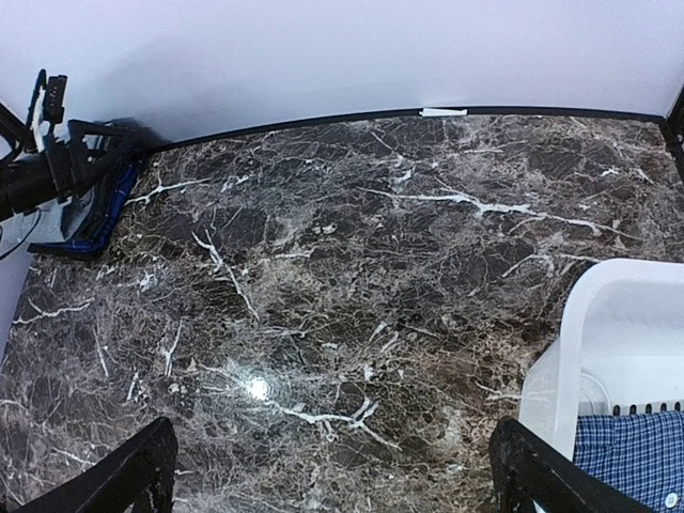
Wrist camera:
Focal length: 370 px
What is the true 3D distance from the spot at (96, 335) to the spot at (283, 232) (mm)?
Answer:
316 millimeters
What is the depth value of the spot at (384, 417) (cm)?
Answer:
30.6 centimeters
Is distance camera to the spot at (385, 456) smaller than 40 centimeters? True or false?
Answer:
true
